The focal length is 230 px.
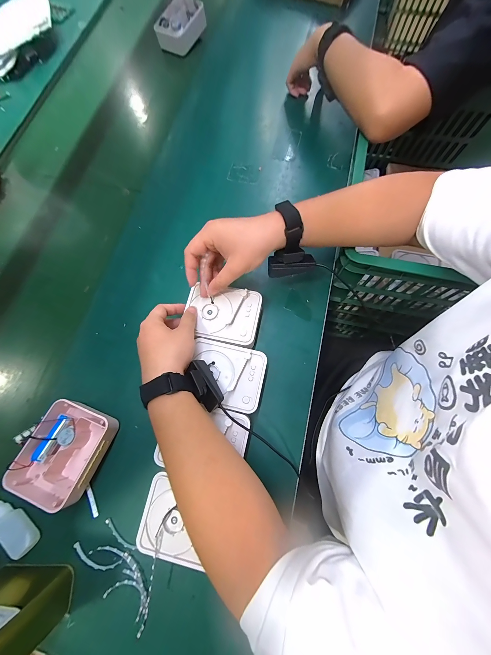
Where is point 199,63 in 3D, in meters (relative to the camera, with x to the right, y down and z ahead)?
(-0.139, -0.776, 0.709)

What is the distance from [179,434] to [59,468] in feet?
0.819

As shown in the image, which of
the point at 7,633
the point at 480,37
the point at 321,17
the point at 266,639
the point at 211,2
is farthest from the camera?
the point at 211,2

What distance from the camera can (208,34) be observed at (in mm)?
726

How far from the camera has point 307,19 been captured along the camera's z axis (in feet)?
2.322

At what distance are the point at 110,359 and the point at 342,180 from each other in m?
0.602

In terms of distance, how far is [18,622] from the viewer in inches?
9.28

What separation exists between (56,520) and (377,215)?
0.650m

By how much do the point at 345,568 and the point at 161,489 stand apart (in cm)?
23.1

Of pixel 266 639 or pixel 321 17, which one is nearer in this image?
pixel 266 639

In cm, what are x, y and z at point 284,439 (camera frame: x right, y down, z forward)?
(6.0, 18.0, 36.1)

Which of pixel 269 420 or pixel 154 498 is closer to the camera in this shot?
pixel 154 498

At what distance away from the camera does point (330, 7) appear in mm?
704

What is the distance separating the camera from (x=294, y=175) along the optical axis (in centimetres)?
52.8

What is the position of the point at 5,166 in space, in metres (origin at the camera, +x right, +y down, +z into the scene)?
(-0.613, -0.406, 0.583)

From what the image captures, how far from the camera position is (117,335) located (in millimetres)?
418

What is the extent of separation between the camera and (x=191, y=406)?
10.70 inches

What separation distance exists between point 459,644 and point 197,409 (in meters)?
0.265

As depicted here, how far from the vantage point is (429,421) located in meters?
0.295

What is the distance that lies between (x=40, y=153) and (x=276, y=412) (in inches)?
37.32

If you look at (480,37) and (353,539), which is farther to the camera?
(480,37)

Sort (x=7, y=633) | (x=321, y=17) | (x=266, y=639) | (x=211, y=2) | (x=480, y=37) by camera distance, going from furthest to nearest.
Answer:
1. (x=211, y=2)
2. (x=321, y=17)
3. (x=480, y=37)
4. (x=7, y=633)
5. (x=266, y=639)

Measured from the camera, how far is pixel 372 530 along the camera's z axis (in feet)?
0.791
